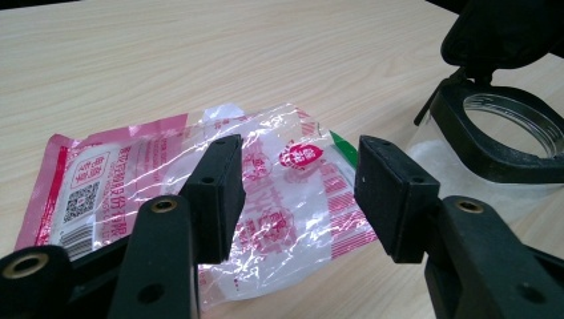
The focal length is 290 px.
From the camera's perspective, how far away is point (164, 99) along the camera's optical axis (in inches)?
10.94

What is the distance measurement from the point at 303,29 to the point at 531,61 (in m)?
0.283

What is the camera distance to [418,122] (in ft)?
0.827

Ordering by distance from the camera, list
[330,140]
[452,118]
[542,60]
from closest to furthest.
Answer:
[452,118] → [330,140] → [542,60]

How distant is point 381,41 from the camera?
41.4cm

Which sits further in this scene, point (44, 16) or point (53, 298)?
point (44, 16)

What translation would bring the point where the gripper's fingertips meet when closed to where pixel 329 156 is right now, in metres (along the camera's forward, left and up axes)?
(0.077, -0.021, 0.009)

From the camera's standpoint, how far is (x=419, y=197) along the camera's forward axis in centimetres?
7.0

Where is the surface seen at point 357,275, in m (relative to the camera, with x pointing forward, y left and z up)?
(0.181, -0.048, -0.074)

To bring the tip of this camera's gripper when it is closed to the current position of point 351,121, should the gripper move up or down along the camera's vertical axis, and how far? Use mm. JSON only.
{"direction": "up", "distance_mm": 43}

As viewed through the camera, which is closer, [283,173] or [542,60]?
[283,173]

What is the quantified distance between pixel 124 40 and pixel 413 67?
14.25 inches

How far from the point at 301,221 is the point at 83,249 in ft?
0.375

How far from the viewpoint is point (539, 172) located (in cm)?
14.7

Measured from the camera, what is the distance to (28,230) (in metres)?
0.165

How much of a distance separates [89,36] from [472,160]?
0.408 metres

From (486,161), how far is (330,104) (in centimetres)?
17.0

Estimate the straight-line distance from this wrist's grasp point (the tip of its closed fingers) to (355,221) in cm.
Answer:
5.5

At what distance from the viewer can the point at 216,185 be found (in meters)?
0.077

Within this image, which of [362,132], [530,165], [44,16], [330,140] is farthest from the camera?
[44,16]

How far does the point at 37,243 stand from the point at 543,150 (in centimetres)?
30.4

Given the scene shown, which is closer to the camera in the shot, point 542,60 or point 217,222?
point 217,222

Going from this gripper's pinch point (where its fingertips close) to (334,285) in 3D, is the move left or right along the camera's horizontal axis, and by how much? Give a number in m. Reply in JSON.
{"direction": "right", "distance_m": 0.022}

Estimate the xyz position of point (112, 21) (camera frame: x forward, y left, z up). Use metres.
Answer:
(0.373, 0.219, 0.179)

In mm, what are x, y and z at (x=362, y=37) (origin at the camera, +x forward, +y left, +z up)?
(417, -119, 176)

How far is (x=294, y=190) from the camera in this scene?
0.172 m

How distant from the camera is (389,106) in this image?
308 millimetres
